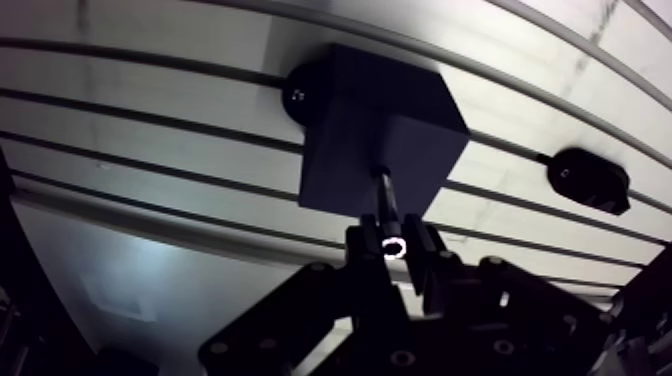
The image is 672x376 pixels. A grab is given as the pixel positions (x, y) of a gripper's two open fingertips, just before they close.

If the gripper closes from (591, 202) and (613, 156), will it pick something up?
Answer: Yes

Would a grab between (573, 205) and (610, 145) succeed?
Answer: Yes

